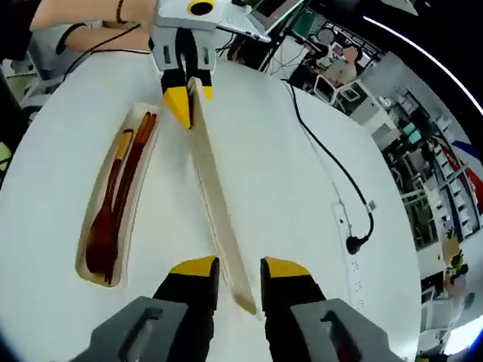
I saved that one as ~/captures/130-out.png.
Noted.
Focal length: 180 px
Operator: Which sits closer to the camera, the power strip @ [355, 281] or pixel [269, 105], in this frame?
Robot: Of the power strip @ [355, 281] and pixel [269, 105], the one in front from the camera's view is the power strip @ [355, 281].
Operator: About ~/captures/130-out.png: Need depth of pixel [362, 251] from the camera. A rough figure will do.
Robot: The camera sees pixel [362, 251] at a depth of 300 millimeters.
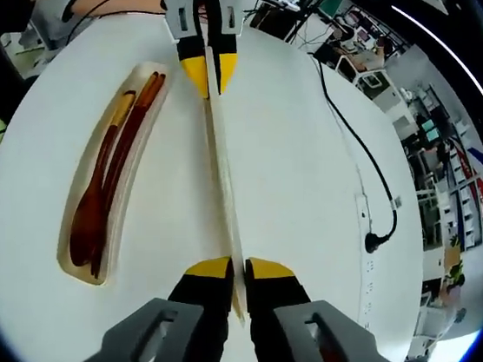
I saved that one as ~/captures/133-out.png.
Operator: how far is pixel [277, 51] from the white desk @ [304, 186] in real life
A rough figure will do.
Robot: A straight line from the white desk @ [304, 186] to pixel [277, 51] would be 340 millimeters long.
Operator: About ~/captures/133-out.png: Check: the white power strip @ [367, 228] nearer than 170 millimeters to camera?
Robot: No
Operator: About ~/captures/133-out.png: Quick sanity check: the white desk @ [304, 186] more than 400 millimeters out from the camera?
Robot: No
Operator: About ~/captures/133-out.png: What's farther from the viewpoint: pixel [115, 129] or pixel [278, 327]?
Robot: Comparing how far pixel [115, 129] and pixel [278, 327] are from the camera, the farther is pixel [115, 129].
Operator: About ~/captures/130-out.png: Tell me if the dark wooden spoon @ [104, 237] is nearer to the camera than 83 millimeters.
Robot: No
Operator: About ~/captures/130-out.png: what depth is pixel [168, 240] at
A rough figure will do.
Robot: The z-distance from the camera to pixel [168, 240] is 178 millimeters.
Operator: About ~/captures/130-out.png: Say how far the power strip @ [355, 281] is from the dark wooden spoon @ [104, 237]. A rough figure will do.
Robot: Going straight from the power strip @ [355, 281] to the dark wooden spoon @ [104, 237] covers 387 millimeters.
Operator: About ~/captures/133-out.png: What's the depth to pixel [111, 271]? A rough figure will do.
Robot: The camera sees pixel [111, 271] at a depth of 113 millimeters.
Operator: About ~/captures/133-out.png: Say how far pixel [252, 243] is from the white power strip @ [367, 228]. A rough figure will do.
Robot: The segment joining pixel [252, 243] and the white power strip @ [367, 228] has a length of 231 millimeters.
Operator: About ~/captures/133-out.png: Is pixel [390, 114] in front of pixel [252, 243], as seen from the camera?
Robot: No
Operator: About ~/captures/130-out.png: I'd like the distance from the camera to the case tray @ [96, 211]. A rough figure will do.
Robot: Measured from the camera, the case tray @ [96, 211] is 153 millimeters away.
